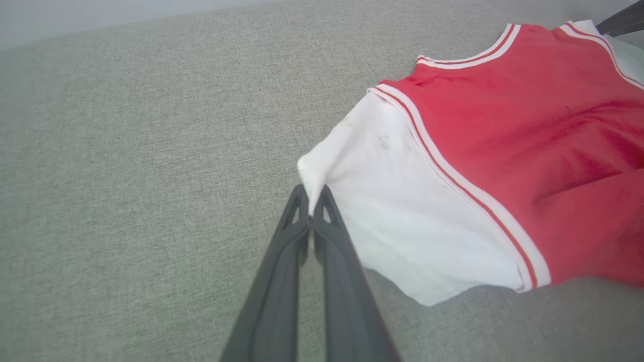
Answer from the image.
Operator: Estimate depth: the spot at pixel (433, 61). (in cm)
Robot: The camera is 23.3cm from the spot at pixel (433, 61).
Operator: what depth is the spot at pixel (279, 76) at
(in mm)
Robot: It's 215mm away.
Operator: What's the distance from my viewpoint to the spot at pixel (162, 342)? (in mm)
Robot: 127mm or so.
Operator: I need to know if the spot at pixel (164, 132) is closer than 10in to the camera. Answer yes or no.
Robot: Yes
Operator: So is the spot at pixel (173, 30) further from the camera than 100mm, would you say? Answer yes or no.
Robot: Yes
